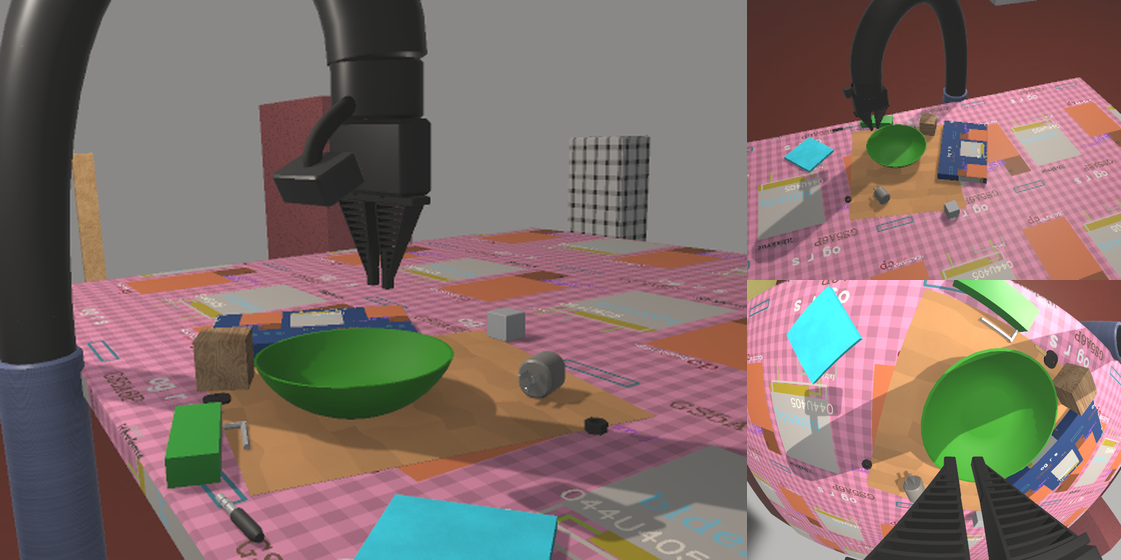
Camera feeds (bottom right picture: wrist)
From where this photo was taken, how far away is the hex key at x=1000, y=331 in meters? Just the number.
0.163
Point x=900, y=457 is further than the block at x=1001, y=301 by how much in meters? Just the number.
0.116
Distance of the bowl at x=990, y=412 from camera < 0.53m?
yep
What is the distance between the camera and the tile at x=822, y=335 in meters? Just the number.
0.154
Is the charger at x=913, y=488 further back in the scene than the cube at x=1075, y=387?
yep
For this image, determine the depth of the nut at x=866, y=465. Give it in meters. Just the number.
0.252
